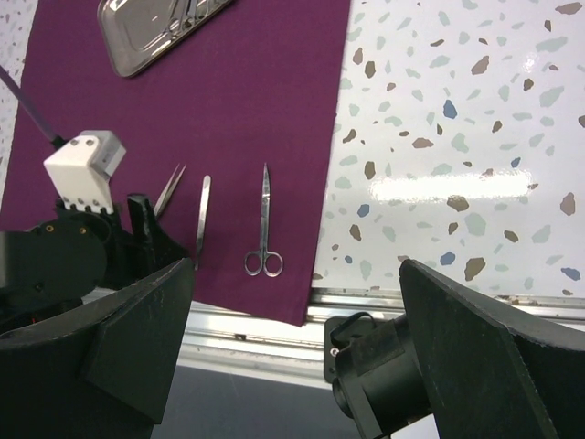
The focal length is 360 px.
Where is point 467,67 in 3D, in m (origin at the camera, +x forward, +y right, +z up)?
(0.373, 0.176, 0.165)

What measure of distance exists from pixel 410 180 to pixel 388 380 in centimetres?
21.8

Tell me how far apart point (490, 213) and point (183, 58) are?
1.495ft

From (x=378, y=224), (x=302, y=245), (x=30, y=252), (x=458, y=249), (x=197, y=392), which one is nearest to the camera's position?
(x=30, y=252)

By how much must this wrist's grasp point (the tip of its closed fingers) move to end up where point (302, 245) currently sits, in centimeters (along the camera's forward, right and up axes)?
(27.0, 0.4, -0.6)

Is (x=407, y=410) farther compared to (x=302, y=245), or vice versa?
(x=302, y=245)

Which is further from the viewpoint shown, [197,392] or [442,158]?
[197,392]

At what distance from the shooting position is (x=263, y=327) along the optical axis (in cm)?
42.7

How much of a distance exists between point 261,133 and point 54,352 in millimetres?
415

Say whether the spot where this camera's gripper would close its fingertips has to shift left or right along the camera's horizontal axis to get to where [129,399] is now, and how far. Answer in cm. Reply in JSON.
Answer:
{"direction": "left", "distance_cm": 4.3}

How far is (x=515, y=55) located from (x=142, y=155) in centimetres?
48.5

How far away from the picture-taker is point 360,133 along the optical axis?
409 millimetres

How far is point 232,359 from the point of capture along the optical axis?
438 millimetres

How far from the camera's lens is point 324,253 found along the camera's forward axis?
1.344ft

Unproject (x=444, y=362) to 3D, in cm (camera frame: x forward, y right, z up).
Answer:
(10.5, 4.3, -4.1)

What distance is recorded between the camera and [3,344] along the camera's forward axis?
6.2 cm

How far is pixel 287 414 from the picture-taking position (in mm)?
404

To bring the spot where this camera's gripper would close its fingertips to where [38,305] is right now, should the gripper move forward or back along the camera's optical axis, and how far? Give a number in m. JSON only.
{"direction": "forward", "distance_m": 0.119}

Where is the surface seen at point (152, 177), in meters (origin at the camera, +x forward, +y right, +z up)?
(0.515, -0.212, 0.068)

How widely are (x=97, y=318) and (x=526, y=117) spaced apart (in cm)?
39.7

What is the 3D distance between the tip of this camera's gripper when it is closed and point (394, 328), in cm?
13.6

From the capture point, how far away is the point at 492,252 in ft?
1.14

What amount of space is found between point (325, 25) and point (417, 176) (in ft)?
0.73

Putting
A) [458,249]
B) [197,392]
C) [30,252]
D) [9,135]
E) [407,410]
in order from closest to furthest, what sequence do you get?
[407,410] < [30,252] < [458,249] < [197,392] < [9,135]

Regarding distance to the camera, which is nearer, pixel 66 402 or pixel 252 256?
pixel 66 402

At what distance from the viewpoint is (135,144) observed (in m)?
0.53

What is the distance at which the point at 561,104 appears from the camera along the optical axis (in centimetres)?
33.8
